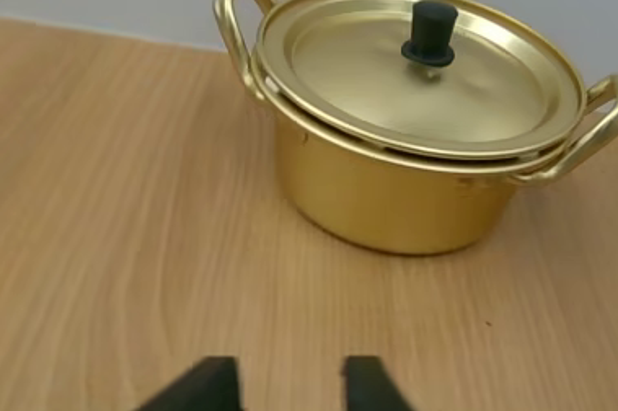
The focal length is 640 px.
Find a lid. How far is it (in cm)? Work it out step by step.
Location: (419, 70)
Edges: (260, 39), (582, 104)
Apparent size = sqrt((582 - 260)^2 + (104 - 39)^2) = 328 px
Physical size: about 16.3 cm
Depth = focal length * physical size / apparent size = 640 * 16.3 / 328 = 31.8 cm
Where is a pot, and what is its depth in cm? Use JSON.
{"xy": [423, 103], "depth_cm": 29.4}
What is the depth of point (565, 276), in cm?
32.9
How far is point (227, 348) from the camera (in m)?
0.258
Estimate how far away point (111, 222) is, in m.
0.302
